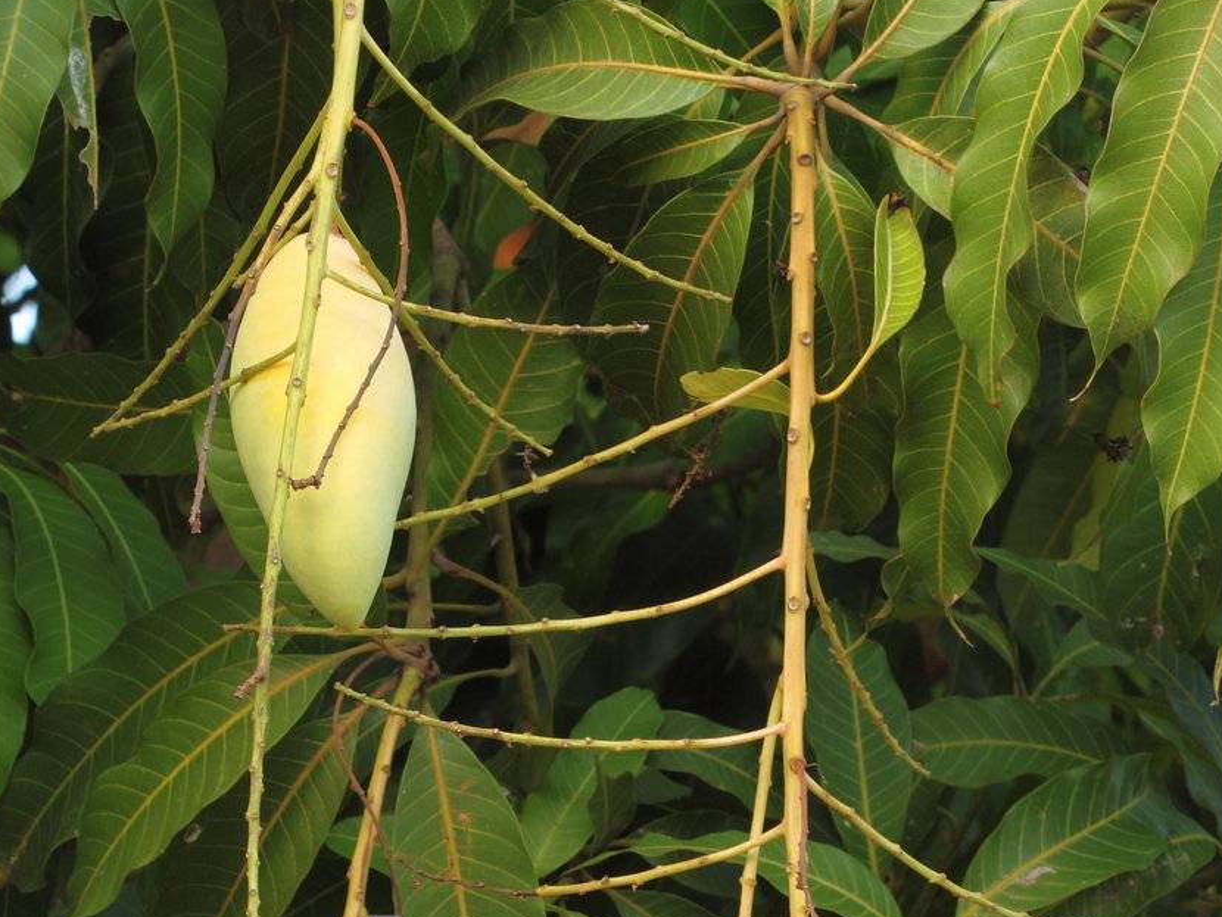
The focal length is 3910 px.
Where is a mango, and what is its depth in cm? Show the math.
Pixel: (367, 439)
Edges: (306, 242), (348, 627)
Apparent span = sqrt((348 - 306)^2 + (627 - 242)^2) = 387 px
Actual span ≈ 12.6 cm
Distance = focal length * actual span / apparent span = 3910 * 12.6 / 387 = 127.3 cm
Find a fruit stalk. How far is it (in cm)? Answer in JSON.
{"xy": [798, 611], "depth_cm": 121.7}
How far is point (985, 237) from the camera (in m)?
1.53
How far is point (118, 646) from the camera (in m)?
1.80
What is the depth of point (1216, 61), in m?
1.49
